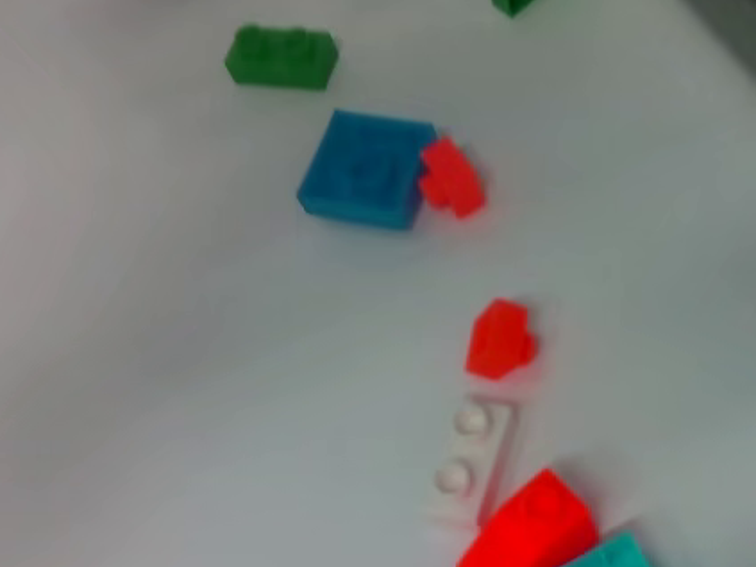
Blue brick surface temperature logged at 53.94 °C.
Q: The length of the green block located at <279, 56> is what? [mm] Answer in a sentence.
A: Judging from the image, the green block located at <279, 56> is about 34 millimetres long.
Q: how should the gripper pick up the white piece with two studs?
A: Close gently on its long sides and take care not to knock the brick touching its end.
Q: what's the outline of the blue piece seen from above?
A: roughly square
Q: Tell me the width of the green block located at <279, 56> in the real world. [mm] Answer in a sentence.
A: The green block located at <279, 56> measures 18 millimetres across.
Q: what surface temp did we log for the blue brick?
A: The blue brick was logged at 53.94 °C.
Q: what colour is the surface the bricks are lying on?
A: It's a pale grey or off-white.
